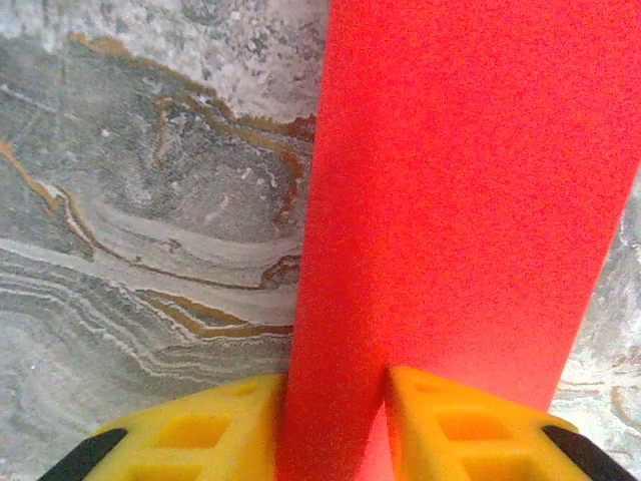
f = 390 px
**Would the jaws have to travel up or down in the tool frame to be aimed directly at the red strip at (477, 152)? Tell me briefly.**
The gripper should go up.

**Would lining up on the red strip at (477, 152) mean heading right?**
yes

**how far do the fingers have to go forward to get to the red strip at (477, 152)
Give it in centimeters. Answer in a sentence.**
For the fingertips to be even with the red strip at (477, 152), the arm must advance 1.3 centimeters.

